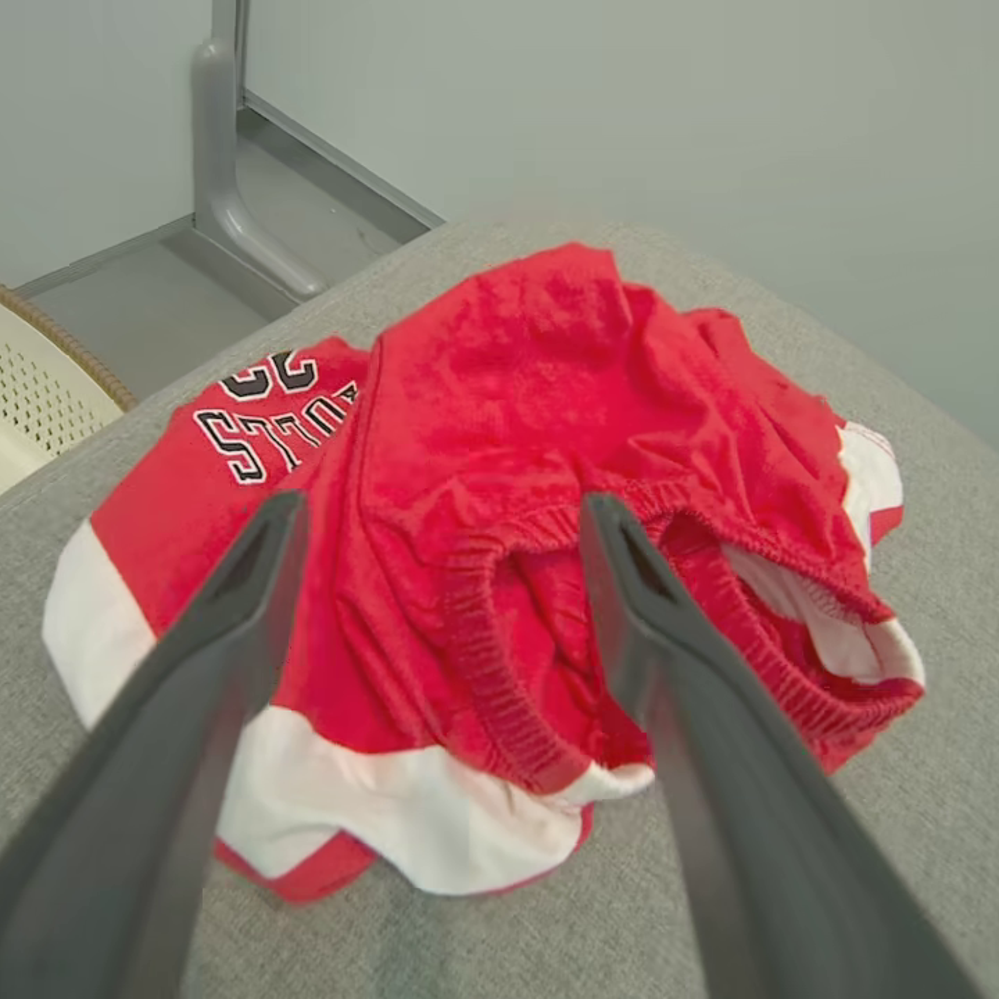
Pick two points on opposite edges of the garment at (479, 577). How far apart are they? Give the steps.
True span: about 14.3 cm
Edge pixels: (390, 330), (577, 844)
Span in the image = sqrt((577 - 390)^2 + (844 - 330)^2) = 547 px
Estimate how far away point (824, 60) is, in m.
0.51
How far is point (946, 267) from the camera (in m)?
0.55
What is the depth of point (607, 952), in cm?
15.9
